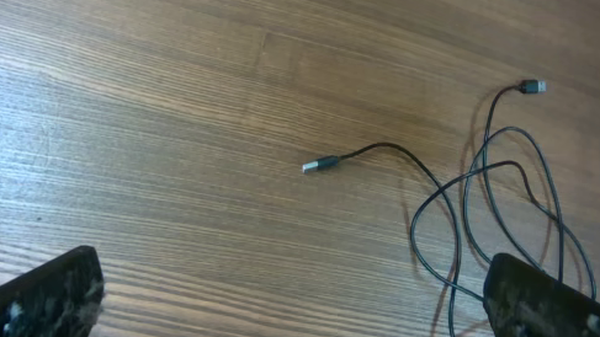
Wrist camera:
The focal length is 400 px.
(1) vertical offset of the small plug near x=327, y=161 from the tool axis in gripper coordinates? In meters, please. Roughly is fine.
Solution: down 0.11
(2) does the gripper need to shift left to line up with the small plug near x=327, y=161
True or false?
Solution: false
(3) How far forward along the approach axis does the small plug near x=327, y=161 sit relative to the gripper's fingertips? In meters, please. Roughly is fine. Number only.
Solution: 0.24
